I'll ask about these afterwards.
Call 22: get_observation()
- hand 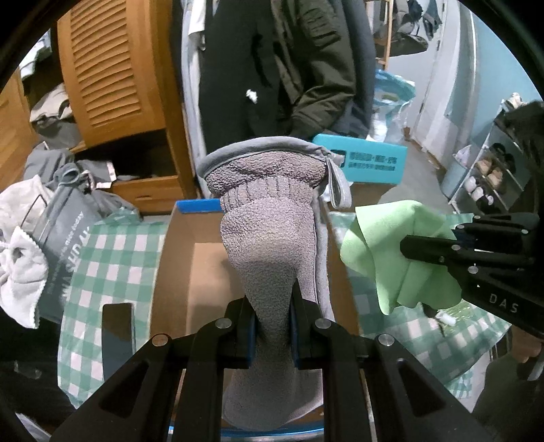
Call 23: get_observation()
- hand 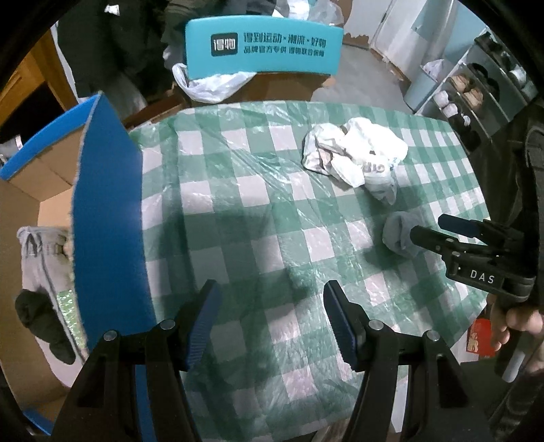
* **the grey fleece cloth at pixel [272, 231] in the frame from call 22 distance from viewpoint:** 0.094 meters.
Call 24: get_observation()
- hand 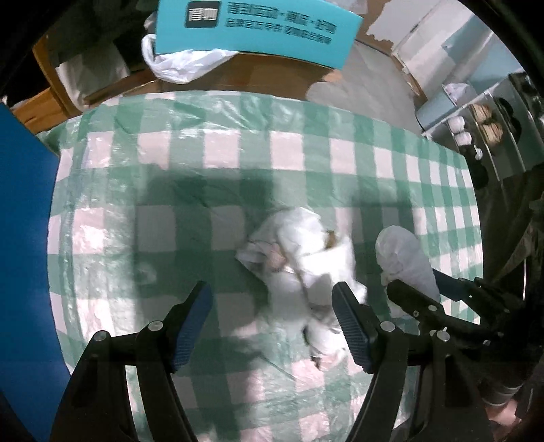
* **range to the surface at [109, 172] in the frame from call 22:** 0.664 meters.
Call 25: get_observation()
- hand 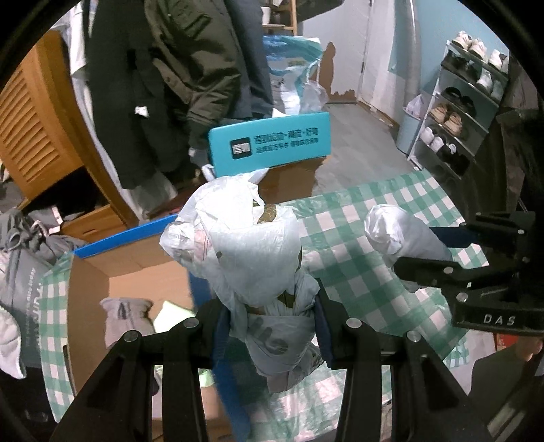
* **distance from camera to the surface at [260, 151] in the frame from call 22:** 0.097 meters.
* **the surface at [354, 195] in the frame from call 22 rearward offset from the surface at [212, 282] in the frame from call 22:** 0.315 meters.
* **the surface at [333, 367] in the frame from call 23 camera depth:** 0.174 meters.
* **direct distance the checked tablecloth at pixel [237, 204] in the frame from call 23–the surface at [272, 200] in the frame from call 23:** 0.037 meters.
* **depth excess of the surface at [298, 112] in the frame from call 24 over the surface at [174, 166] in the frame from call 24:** 0.025 meters.
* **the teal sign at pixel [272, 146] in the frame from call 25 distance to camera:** 0.512 meters.
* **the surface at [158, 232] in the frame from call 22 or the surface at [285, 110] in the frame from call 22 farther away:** The surface at [285, 110] in the frame from call 22.
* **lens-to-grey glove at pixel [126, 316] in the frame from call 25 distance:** 0.237 meters.
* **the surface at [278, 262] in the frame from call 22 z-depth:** 0.091 meters.
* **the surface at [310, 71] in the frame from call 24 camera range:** 0.335 meters.
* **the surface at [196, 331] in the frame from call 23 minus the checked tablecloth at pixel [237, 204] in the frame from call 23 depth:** -0.131 meters.
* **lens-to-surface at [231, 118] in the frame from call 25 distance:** 0.483 meters.
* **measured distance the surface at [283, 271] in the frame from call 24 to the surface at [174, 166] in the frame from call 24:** 0.115 meters.
